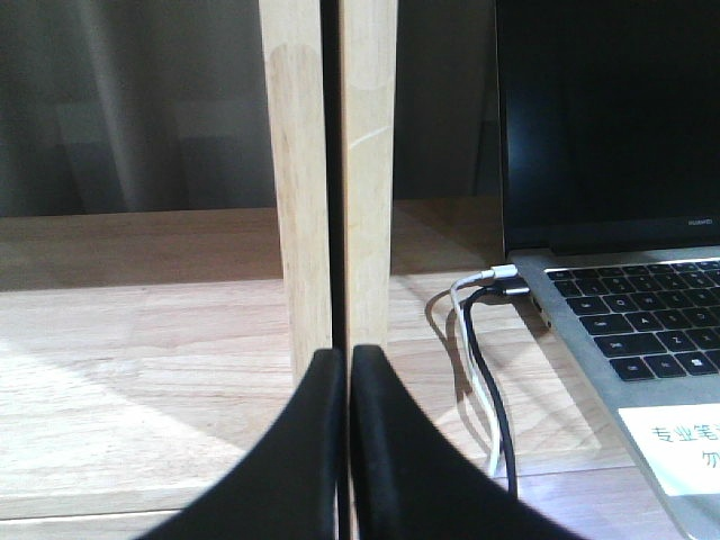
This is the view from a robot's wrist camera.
**Question:** Which of these two is further from the camera: the point at x=478, y=492, the point at x=408, y=125?
**Answer:** the point at x=408, y=125

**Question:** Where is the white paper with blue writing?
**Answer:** It is on the laptop, below the keyboard.

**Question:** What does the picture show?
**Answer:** Dark gripper fingers point at a light wooden shelf unit with upright wooden panels, with an open laptop on the right.

**Question:** which is nearer, the laptop at x=630, y=326 or the point at x=483, y=258
**Answer:** the laptop at x=630, y=326

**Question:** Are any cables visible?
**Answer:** Yes, a white one and a black one.

